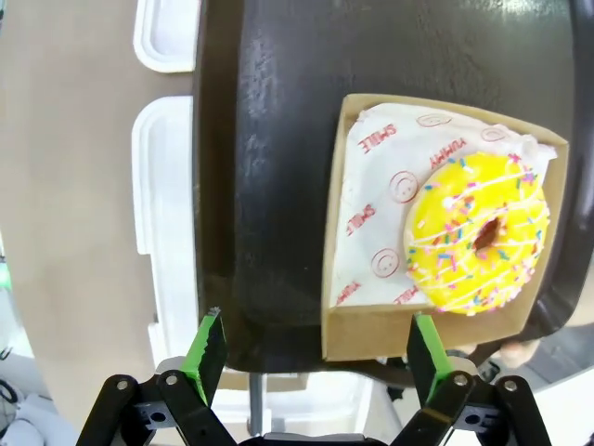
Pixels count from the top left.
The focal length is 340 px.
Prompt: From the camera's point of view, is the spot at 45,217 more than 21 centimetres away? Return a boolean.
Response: true

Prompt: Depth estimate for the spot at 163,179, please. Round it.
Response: 36 centimetres

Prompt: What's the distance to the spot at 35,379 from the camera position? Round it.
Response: 140 centimetres

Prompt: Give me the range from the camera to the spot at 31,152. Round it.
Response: 34 centimetres

